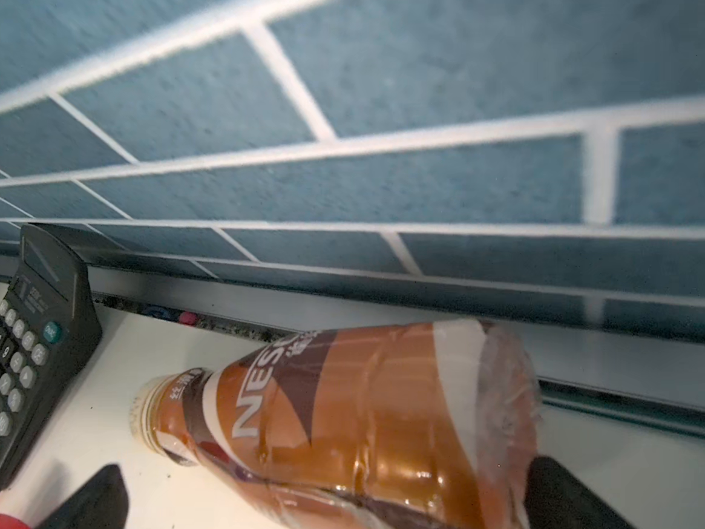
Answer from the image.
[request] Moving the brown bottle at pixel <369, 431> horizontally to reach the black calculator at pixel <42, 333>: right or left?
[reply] left
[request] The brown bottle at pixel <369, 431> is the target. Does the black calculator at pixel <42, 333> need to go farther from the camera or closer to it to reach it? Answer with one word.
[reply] closer
